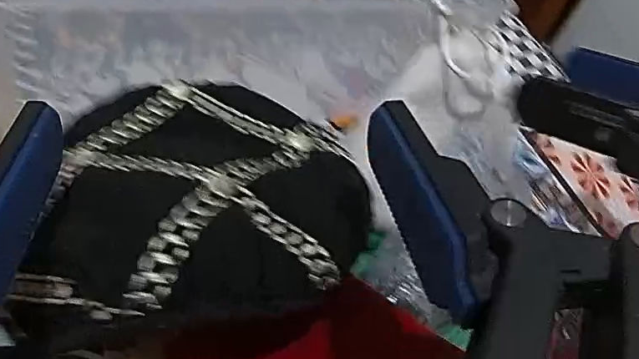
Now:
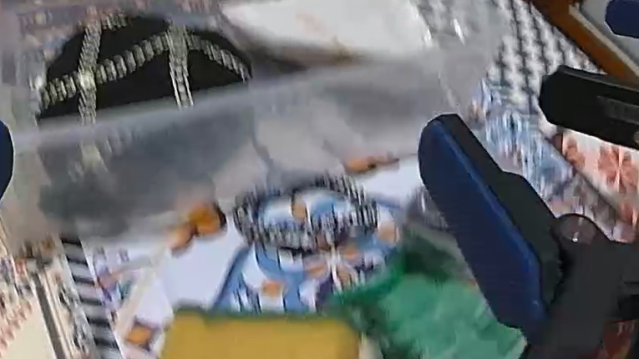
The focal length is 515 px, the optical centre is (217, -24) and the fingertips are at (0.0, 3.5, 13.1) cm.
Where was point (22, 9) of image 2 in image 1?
out of view
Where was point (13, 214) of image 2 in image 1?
out of view
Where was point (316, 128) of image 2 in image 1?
[303, 77]
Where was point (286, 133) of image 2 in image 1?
[273, 77]
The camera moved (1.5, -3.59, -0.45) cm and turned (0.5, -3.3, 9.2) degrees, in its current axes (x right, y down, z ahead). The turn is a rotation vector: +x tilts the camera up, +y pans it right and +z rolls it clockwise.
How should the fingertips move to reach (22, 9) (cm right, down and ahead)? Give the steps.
Same point in image 1: out of view, so can't triangulate
Depth ≈ 31.0 cm
Right of the camera ≈ -12.4 cm
Down from the camera ≈ 2.1 cm
Offset = (right, down, depth) − fingertips = (-12.4, 2.1, 31.0) − (0.0, 3.5, 13.1) = (-12.4, -1.4, 17.9) cm
Between the fingers? no
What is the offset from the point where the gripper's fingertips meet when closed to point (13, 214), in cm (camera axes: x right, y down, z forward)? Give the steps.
Same point in image 1: out of view, so can't triangulate
Depth ≈ 17.5 cm
Right of the camera ≈ -8.0 cm
Down from the camera ≈ 9.4 cm
Offset = (right, down, depth) − fingertips = (-8.0, 9.4, 17.5) − (0.0, 3.5, 13.1) = (-8.0, 5.9, 4.4) cm
Between the fingers? no
